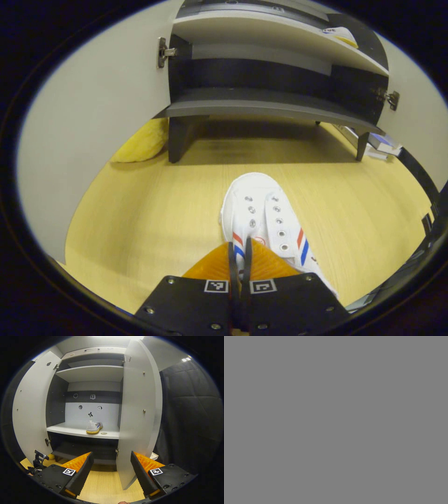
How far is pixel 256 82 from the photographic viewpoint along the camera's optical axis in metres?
0.375

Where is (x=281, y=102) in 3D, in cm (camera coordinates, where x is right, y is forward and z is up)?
(10.5, 24.1, 14.2)

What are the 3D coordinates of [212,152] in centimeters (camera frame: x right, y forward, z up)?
(-2.6, 33.0, 3.8)

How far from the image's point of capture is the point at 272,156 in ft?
1.028

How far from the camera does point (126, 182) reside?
268mm

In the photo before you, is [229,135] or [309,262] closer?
[309,262]

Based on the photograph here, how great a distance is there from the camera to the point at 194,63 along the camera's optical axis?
0.320 m

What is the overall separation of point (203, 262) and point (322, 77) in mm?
594

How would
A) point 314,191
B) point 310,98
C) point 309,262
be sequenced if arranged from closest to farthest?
point 309,262
point 314,191
point 310,98

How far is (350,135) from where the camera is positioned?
1.220ft

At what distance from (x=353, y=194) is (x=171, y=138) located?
0.391m

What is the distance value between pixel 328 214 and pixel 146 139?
0.379m

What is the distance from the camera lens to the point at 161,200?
235 mm

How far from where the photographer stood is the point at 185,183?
0.262 meters

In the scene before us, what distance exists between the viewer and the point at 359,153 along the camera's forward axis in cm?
28.6

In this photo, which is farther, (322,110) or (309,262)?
(322,110)

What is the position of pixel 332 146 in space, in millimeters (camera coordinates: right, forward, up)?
(315, 352, 76)

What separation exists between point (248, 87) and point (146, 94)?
1.053ft

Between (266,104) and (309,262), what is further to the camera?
(266,104)

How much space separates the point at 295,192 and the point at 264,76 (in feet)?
1.261

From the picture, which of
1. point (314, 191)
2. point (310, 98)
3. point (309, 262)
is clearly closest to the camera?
point (309, 262)

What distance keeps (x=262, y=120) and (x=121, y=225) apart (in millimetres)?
499

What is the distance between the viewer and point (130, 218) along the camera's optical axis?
0.204 metres
